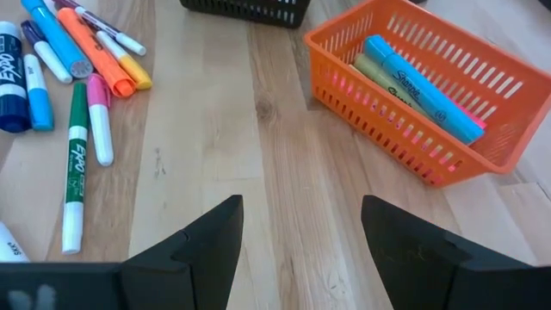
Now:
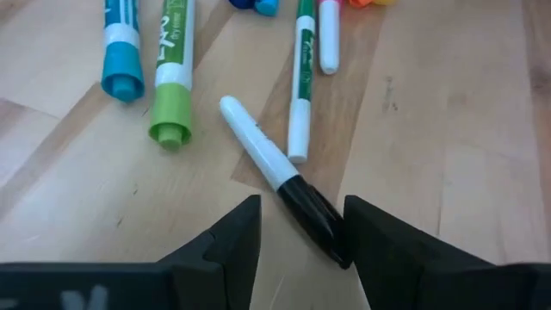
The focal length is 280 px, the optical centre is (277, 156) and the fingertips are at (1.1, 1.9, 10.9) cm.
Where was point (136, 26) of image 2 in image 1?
out of view
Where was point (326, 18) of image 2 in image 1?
[96, 120]
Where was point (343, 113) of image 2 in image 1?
[125, 191]
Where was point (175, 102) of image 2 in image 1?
out of view
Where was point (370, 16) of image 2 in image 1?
[139, 100]
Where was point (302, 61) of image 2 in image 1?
[69, 169]
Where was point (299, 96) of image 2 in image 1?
[66, 201]
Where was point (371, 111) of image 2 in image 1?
[146, 182]
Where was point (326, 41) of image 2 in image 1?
[99, 140]
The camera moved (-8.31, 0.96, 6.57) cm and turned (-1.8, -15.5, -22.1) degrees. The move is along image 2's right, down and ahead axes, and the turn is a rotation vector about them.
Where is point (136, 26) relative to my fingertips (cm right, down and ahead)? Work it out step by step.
Match in image 1: out of view, so can't triangulate
Depth by eye ~ 14.7 cm
Right of the camera = (x - centre x) * depth / focal length = (136 - 277) * 14.7 / 280 = -7.4 cm
Down from the camera = (y - centre y) * depth / focal length = (26 - 156) * 14.7 / 280 = -6.8 cm
From the fingertips = (right, down, depth) - fingertips = (-7.4, -6.8, 14.7) - (1.1, 1.9, 10.9) = (-8.5, -8.7, 3.8) cm
Would closing now pinch that exact spot? no
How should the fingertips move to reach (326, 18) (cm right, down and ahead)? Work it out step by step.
Match in image 1: (96, 120)
Lens distortion: small
Without the rotation = (96, 120) rotated by (1.8, 15.5, 22.1) degrees = (211, 71)
Shift in x = 211 - 326 = -115 px
Pixels from centre = 211 - 277 = -66 px
Depth = (focal length * move right - pixels from centre * move ahead) / shift = (280 * (-8.31) - (-66) * 6.57) / (-115) = (-2326.8 - (-433.62)) / (-115) = -1893.18 / (-115) = 16.5 cm
Right of the camera = (x - centre x) * depth / focal length = (326 - 277) * 16.5 / 280 = 2.9 cm
Down from the camera = (y - centre y) * depth / focal length = (18 - 156) * 16.5 / 280 = -8.1 cm
From the fingertips = (right, down, depth) - fingertips = (2.9, -8.1, 16.5) - (1.1, 1.9, 10.9) = (1.8, -10.0, 5.6) cm
Would closing now pinch that exact spot? no
